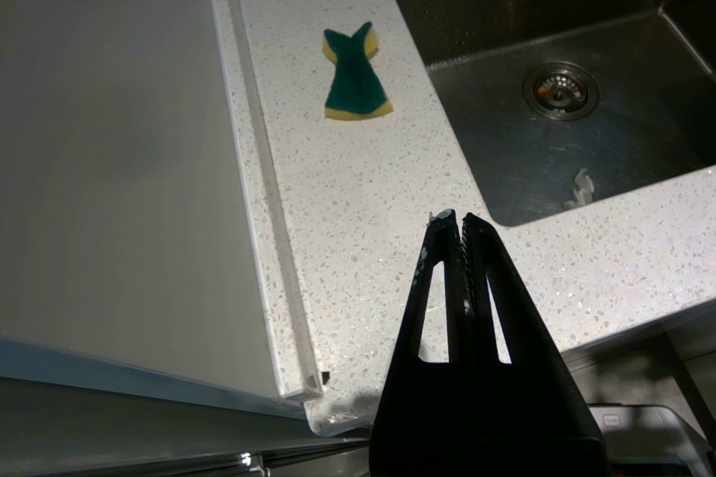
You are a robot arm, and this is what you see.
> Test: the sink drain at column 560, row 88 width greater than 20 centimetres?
Nope
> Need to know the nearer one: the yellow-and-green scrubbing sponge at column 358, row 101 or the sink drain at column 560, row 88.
yellow-and-green scrubbing sponge
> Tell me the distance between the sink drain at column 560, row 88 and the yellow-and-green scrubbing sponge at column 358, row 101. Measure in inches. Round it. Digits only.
16
